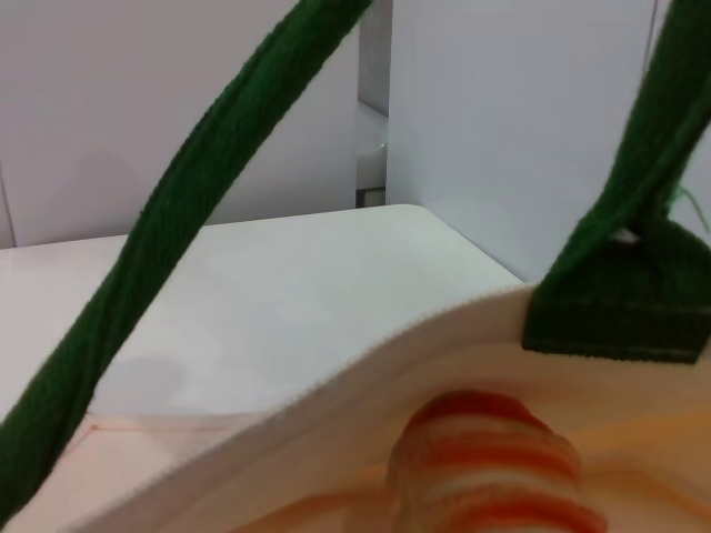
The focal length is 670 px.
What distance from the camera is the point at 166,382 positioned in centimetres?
46.9

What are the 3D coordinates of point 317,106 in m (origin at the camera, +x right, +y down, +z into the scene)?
(-0.054, -0.192, 0.796)

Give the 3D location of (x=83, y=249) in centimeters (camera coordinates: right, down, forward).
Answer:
(-27.6, -1.9, 67.1)

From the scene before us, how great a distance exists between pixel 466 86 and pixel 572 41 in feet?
0.543

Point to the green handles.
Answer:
(167, 255)

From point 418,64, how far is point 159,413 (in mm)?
498

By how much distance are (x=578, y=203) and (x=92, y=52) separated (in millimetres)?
475

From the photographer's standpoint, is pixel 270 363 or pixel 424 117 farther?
pixel 424 117

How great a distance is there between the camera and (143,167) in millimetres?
721

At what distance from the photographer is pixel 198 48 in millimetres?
696

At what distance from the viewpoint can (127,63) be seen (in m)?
0.673

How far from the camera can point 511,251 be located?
0.655 meters

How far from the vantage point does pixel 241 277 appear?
2.027 feet

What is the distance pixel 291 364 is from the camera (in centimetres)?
49.3

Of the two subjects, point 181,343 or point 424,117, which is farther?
point 424,117

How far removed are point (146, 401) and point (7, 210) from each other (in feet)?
1.144

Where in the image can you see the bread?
(489, 472)

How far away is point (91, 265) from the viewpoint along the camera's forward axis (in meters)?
0.637
